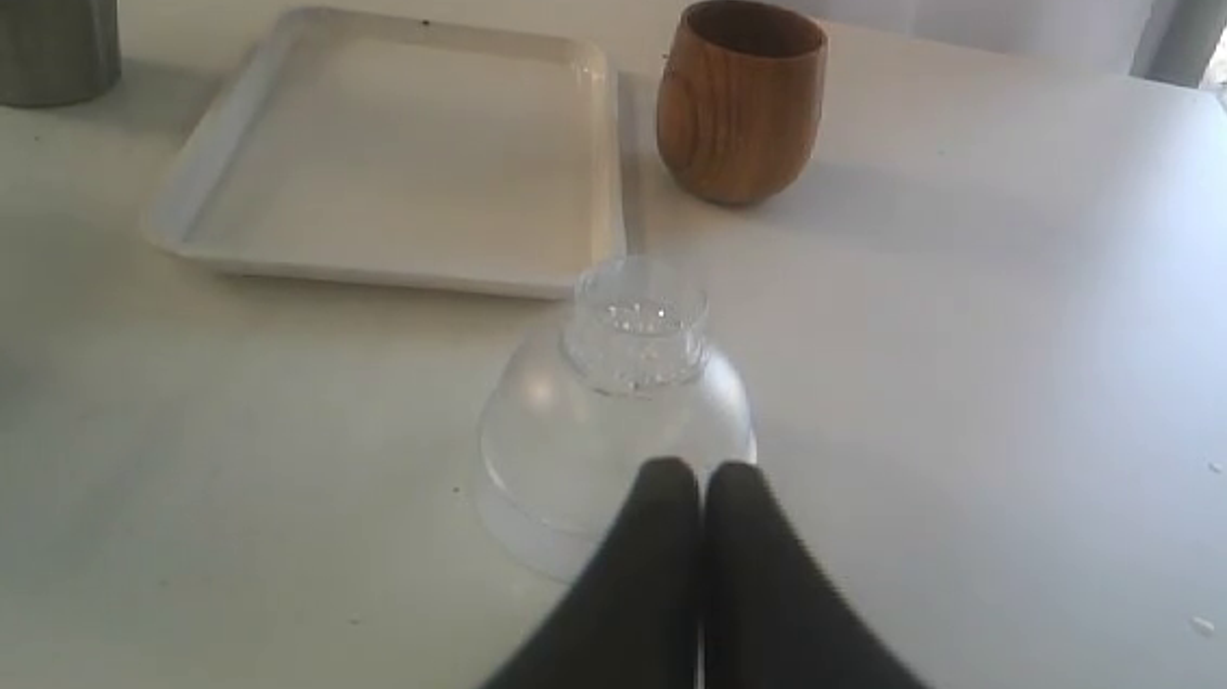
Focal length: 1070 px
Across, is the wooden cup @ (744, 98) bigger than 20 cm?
No.
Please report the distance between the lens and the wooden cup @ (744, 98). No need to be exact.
Around 18 in.
